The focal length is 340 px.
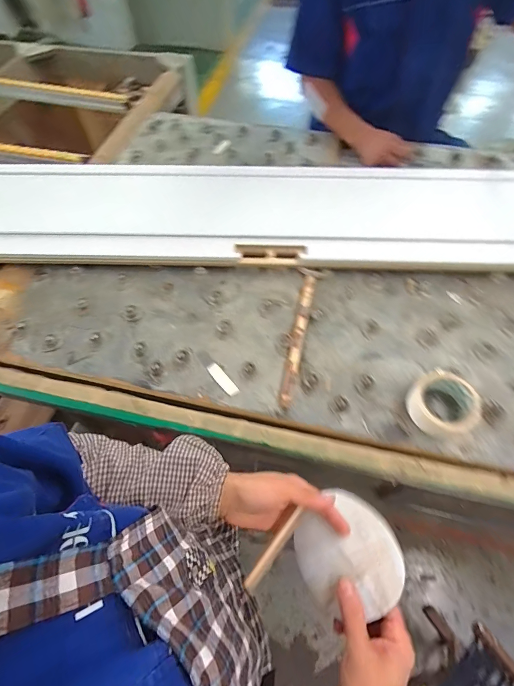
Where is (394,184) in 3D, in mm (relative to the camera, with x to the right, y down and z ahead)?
(312, -359, 776)

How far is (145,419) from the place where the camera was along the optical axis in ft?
1.893

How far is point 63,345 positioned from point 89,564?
0.507 metres

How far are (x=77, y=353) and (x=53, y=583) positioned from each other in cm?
50.1

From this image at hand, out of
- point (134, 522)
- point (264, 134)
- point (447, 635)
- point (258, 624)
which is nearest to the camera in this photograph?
point (134, 522)

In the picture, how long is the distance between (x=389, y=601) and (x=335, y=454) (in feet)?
0.739

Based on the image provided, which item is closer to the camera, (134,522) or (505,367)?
(134,522)

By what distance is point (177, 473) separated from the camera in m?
0.360

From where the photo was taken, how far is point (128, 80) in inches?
57.34

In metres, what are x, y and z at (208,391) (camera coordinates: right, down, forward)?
(-0.082, 0.083, 0.583)

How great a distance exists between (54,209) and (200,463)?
0.909 m

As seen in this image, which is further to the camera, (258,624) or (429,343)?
(429,343)

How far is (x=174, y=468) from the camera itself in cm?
36.1

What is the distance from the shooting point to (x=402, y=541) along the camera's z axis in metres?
1.202

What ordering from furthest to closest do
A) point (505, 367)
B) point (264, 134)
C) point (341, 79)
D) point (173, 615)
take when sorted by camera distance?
point (264, 134), point (341, 79), point (505, 367), point (173, 615)

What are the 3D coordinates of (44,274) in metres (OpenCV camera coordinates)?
(-0.449, -0.145, 0.726)

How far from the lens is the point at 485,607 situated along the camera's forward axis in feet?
3.711

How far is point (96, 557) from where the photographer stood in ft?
0.696

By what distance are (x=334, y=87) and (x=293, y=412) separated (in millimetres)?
814

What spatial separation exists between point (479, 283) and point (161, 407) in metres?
0.651

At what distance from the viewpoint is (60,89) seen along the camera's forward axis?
1.252 m

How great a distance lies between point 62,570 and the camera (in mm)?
194

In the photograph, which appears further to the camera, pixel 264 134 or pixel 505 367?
pixel 264 134
